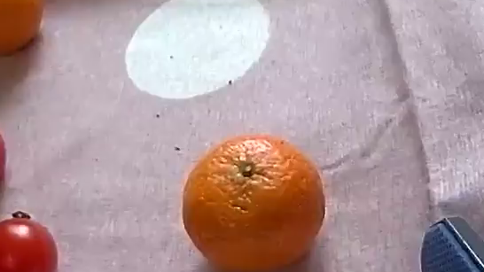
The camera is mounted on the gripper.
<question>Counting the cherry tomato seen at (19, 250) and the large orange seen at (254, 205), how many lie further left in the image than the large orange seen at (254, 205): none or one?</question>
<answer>One.</answer>
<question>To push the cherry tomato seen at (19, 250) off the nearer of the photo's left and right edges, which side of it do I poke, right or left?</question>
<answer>Right.</answer>
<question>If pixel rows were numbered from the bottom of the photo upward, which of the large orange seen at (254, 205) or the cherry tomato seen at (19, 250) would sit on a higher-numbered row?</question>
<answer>The large orange.</answer>
